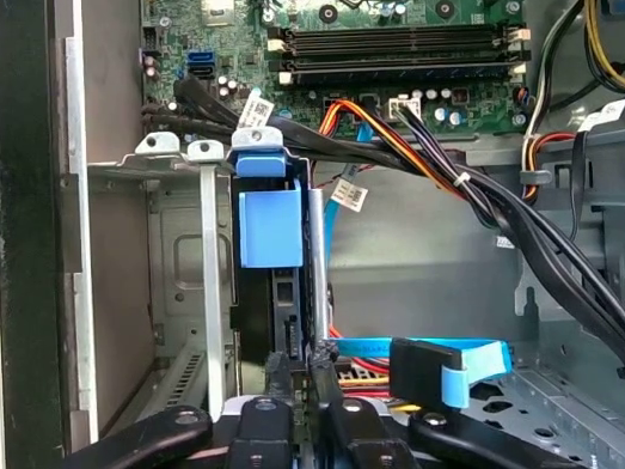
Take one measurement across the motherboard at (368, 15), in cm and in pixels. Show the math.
Actual span ~ 24.7 cm
Opposite edges: (141, 15), (522, 15)
Span in pixels = 522 - 141 = 381 px
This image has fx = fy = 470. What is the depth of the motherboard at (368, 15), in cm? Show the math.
Distance = focal length * actual span / span in pixels = 470 * 24.7 / 381 = 30.5 cm
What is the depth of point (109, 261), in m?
0.23
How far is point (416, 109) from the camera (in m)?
0.28
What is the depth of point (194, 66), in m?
0.30
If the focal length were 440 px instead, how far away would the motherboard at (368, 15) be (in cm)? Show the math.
Distance = focal length * actual span / span in pixels = 440 * 24.7 / 381 = 28.5 cm
